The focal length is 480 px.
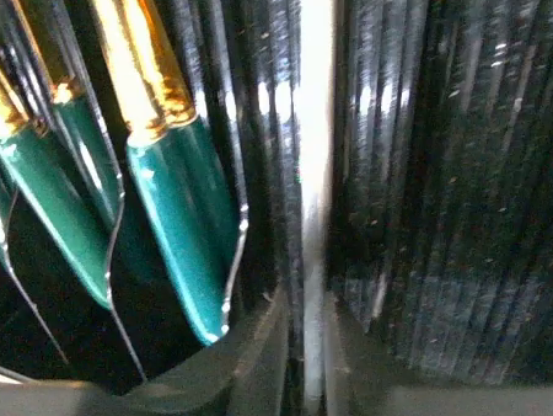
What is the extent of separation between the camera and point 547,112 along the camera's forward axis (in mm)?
99

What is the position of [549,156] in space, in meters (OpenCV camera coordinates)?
(0.062, -0.012, 0.104)

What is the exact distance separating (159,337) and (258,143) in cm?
9.6

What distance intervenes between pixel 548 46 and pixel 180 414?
94 millimetres

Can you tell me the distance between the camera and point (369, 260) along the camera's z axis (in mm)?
142

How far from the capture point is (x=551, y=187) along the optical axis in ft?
0.354

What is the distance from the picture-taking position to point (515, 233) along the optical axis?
0.391 feet

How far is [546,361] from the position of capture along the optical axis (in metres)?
0.138

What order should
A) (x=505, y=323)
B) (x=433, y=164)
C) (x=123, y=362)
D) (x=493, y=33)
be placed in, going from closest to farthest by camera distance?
(x=493, y=33), (x=433, y=164), (x=505, y=323), (x=123, y=362)

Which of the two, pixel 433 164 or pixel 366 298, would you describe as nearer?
pixel 433 164

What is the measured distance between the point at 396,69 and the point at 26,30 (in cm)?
10.0

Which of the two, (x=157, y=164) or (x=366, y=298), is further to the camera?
(x=366, y=298)

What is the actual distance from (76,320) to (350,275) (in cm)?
13.6

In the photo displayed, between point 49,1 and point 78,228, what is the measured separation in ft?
0.222

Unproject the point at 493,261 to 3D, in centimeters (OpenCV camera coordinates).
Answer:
(6.0, 1.5, 12.7)

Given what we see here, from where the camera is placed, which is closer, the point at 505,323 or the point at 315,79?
the point at 315,79

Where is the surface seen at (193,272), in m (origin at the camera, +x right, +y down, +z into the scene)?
(-0.023, 0.019, 0.140)

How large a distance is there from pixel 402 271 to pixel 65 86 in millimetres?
109

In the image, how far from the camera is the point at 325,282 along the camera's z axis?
14.8cm

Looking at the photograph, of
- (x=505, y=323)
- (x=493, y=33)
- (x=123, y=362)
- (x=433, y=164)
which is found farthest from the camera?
(x=123, y=362)

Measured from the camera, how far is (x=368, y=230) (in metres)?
0.136

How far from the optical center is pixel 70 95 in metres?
0.143

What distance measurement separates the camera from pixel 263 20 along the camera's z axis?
11.0cm
